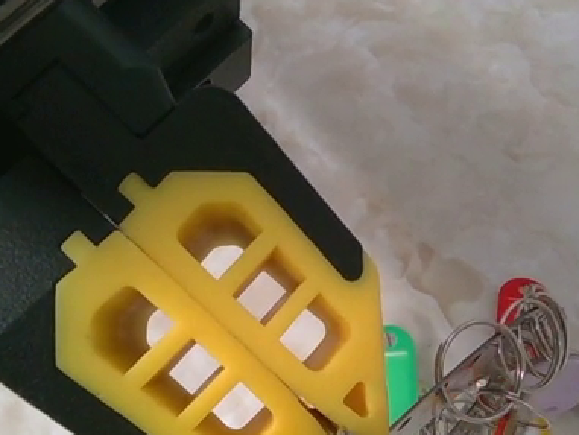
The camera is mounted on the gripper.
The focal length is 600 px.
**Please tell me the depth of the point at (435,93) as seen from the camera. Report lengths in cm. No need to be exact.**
34 cm or so.

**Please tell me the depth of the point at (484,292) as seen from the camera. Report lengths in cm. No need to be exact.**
27 cm or so.

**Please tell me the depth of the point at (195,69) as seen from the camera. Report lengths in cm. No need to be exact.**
13 cm or so.

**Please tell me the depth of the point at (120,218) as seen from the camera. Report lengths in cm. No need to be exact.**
9 cm or so.

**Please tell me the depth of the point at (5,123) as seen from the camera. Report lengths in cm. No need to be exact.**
9 cm or so.

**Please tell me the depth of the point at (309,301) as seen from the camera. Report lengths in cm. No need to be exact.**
10 cm or so.

